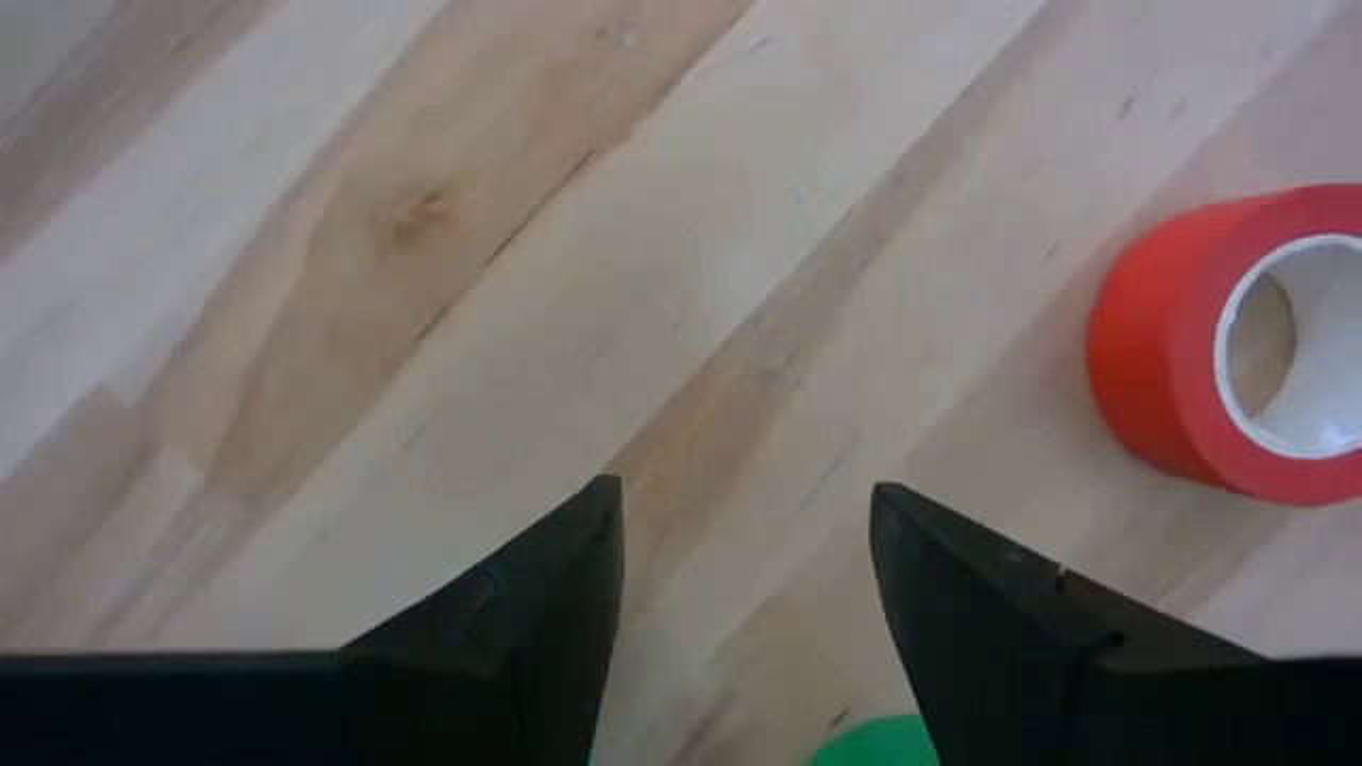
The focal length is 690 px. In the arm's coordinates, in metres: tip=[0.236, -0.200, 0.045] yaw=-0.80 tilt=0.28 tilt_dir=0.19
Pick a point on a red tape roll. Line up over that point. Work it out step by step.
Red tape roll: pixel (1254, 343)
Where the gripper would land: (705, 459)
Error right in the picture ≈ 0.127 m
Error up in the picture ≈ 0.023 m
Picture right, in the arm's axes = (cos(yaw), sin(yaw)) = (cos(-0.80), sin(-0.80)) = (0.697, -0.717)
Picture up, in the arm's axes = (-sin(yaw), cos(yaw)) = (0.717, 0.697)
Move = error right × picture right + error up × picture up = 0.127 × (0.697, -0.717) + 0.023 × (0.717, 0.697) = (0.105, -0.075) m
Goal = tip + move = (0.236, -0.200) + (0.105, -0.075) = (0.341, -0.275) m
Distance to move = √(0.105² + (-0.075)²) = 0.129 m
Lined up to begin with (within 0.02 m)? 0.129 ≥ 0.02, so no
